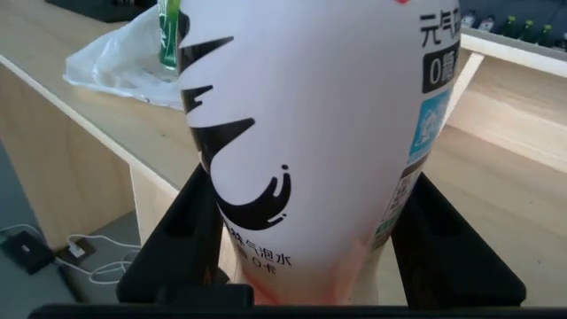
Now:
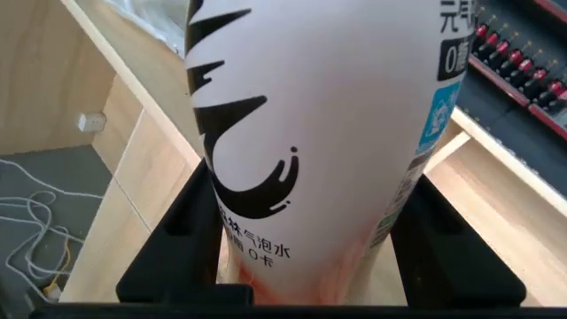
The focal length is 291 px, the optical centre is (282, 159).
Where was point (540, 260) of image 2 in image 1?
out of view
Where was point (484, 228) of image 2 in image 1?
[551, 150]
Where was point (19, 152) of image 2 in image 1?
[104, 224]
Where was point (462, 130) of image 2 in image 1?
[473, 54]
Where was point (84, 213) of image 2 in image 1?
hidden
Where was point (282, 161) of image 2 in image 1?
moved
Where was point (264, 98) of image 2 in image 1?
moved
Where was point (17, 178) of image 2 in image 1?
[109, 245]
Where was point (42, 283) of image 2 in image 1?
out of view
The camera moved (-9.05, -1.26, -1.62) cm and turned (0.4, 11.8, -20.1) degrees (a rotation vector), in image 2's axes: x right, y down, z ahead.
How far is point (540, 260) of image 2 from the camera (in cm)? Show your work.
Match in image 1: out of view, so can't triangulate
Depth ≈ 59.0 cm
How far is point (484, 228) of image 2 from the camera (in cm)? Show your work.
Match in image 1: (551, 150)
Lens distortion: small
Corrected for the turn = (551, 150) rotated by (-0.4, -11.8, 20.1) degrees = (446, 224)
Disparity in x = 446 - 484 = -38 px
Pixels from centre = 446 - 282 = 164 px
Depth = (focal length * move right - pixels from centre * move ahead) / disparity = (291 * (-9.05) - 164 * (-1.62)) / (-38) = (-2633.55 - (-265.68)) / (-38) = -2367.87 / (-38) = 62.3 cm
